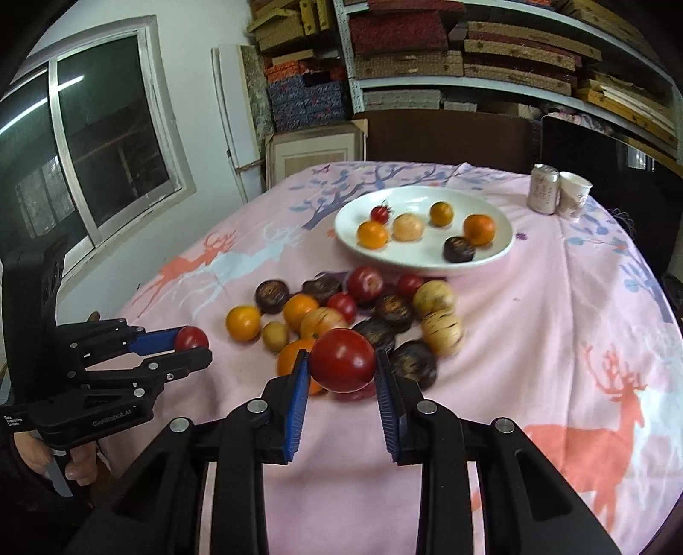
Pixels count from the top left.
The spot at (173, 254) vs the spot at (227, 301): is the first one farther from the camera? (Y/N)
Y
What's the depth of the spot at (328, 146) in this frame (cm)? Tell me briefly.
That's 125.1 centimetres.
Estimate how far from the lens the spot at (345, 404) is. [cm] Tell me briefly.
19.5 centimetres or so.
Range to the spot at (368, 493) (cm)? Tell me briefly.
Roughly 13.4 centimetres from the viewpoint.
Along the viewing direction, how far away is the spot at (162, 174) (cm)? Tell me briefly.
The camera is 105.2 centimetres from the spot at (162, 174).
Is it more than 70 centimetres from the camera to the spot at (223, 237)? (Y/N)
N
